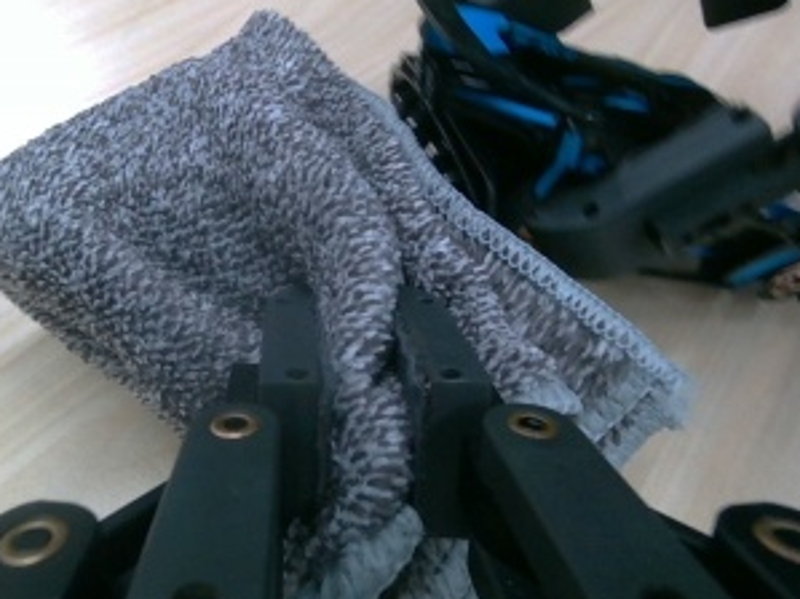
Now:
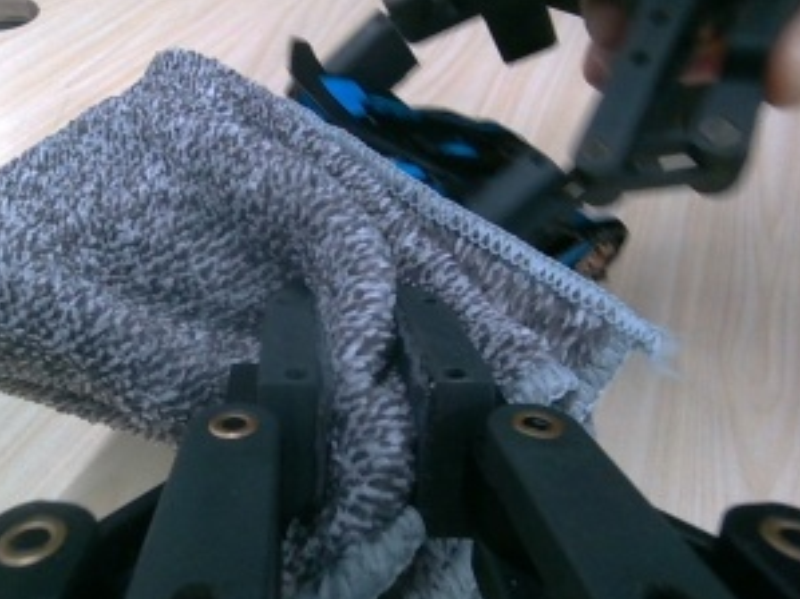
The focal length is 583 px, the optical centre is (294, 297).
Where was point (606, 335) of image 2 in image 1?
moved
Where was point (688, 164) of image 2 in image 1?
moved
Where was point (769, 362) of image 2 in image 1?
out of view
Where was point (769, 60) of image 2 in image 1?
out of view
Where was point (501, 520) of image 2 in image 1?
on the gripper
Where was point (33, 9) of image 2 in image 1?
out of view
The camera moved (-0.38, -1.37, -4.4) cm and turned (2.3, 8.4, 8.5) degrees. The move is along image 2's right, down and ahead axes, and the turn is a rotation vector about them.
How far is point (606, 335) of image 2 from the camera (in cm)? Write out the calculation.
Match in image 1: it moved, so can't triangulate
Estimated depth ≈ 11.7 cm
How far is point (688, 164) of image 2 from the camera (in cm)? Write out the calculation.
Match in image 1: it moved, so can't triangulate
Estimated depth ≈ 12.3 cm
